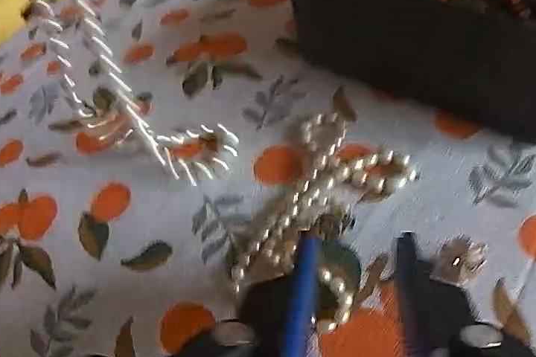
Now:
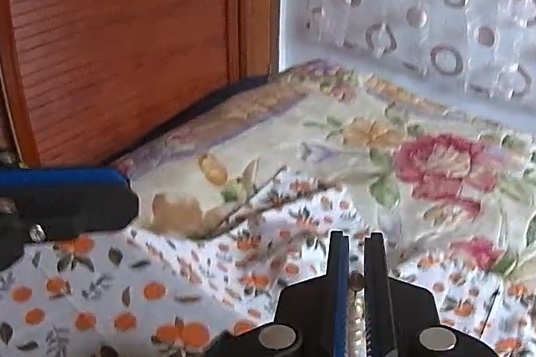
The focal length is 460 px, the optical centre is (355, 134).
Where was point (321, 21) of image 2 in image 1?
out of view
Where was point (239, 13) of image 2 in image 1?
out of view
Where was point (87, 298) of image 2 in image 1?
out of view
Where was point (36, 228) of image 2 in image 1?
moved
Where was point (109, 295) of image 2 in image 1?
out of view
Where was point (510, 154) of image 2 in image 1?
out of view
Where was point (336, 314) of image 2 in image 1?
on the gripper
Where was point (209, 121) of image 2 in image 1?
out of view
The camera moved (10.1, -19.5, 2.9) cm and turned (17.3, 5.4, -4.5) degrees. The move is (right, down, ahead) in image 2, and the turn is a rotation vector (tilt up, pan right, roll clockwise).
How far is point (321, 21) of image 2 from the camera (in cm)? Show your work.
In image 1: out of view, so can't triangulate
Depth ≈ 226.6 cm
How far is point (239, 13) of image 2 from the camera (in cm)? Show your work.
In image 1: out of view, so can't triangulate
Depth ≈ 131.0 cm
